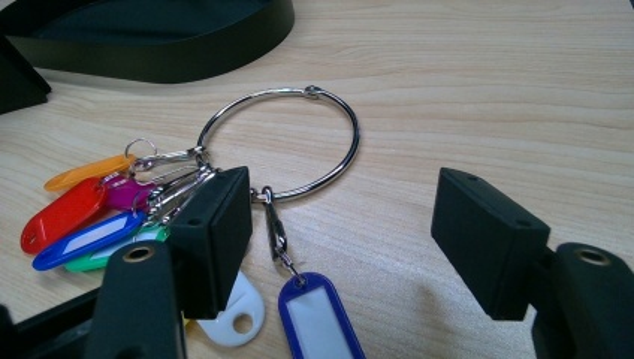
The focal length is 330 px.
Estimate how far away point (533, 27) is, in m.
0.214
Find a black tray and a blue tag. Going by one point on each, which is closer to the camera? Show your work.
Black tray: at (177, 56), depth ≈ 21.5 cm
Blue tag: at (317, 326), depth ≈ 10.9 cm
Depths: 10.9 < 21.5
Closer: blue tag
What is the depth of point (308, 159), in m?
0.165
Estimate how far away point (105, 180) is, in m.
0.156
